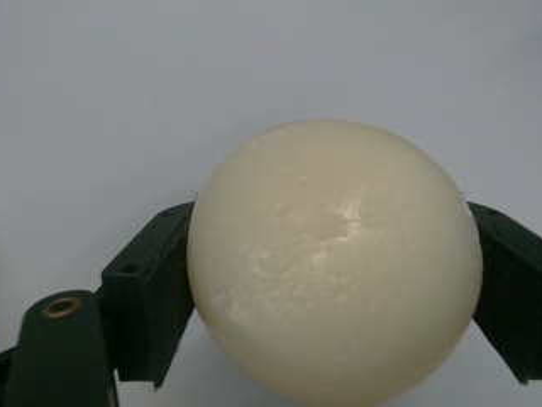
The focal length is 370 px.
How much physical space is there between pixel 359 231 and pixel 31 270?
154 millimetres

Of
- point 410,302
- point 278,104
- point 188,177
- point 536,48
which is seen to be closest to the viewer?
point 410,302

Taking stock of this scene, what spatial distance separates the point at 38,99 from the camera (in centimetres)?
21.5

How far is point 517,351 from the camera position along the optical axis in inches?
2.81

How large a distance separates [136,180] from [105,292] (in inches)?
5.00

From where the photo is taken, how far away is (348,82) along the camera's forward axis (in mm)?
219

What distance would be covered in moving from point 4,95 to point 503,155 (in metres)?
0.28

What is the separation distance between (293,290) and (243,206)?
0.067 ft

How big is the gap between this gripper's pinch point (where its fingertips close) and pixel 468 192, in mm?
108

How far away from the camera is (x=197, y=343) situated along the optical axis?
14.6 centimetres

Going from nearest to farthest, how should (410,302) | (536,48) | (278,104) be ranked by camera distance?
(410,302) < (278,104) < (536,48)

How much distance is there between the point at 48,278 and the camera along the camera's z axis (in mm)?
161

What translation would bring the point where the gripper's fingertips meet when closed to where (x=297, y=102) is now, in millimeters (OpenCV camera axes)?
(1, -65, 98)

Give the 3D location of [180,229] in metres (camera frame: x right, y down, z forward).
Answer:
(-0.020, 0.006, 0.084)

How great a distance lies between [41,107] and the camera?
0.21 metres

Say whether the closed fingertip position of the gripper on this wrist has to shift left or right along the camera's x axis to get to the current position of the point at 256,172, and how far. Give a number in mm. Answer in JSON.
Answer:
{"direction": "left", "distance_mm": 17}

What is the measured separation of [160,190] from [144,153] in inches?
1.01

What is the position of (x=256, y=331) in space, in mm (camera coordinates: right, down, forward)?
(-3, 23, 66)

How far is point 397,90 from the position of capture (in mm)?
214

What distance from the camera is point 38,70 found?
0.746ft

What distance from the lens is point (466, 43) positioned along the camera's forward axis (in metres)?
0.24

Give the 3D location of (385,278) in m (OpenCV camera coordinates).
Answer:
(0.021, 0.014, 0.066)

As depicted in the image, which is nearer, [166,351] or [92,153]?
[166,351]

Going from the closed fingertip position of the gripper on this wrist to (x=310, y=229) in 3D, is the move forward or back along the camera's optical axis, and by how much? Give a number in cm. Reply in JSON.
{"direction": "back", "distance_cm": 4.3}

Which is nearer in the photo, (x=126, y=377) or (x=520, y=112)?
(x=126, y=377)

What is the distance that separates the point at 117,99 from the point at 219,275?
0.584 ft

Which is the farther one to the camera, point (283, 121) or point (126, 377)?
point (283, 121)
